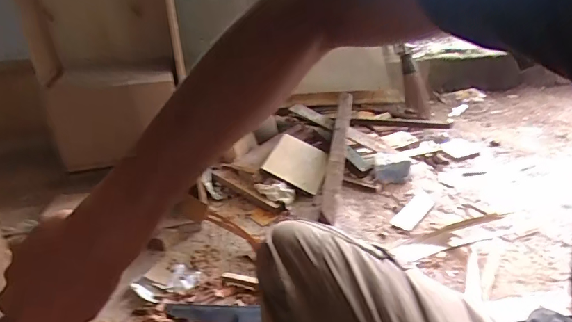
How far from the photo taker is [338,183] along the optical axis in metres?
1.37

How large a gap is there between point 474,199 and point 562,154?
60.1 cm

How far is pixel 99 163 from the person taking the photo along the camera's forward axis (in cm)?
170.9

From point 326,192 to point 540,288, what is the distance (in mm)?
603

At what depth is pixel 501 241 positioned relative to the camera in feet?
3.78

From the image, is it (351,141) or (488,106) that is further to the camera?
(488,106)

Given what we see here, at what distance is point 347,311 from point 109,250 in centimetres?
33.5

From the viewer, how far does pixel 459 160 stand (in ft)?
5.25

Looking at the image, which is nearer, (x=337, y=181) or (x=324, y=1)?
(x=324, y=1)

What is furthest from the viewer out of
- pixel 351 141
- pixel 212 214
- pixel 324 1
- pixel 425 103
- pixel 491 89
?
pixel 491 89

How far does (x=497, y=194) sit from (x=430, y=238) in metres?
0.42

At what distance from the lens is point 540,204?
4.313 ft

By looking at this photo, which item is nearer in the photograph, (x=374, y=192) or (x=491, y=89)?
(x=374, y=192)

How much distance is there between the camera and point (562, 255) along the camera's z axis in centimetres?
110.5

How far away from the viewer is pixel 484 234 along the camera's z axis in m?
1.16

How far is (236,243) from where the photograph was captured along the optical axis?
116.9cm

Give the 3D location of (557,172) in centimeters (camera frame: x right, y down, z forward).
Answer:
(102.9, 4.2, 150.3)

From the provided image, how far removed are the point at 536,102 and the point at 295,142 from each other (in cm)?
142.5

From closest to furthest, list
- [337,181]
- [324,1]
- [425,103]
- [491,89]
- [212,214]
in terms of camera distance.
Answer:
[324,1] < [212,214] < [337,181] < [425,103] < [491,89]

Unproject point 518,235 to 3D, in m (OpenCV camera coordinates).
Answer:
(0.692, 0.221, 1.181)

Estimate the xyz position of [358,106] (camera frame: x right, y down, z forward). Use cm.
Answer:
(32.3, -24.6, 179.7)

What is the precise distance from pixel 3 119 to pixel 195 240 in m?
0.93

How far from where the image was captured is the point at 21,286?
0.32 meters
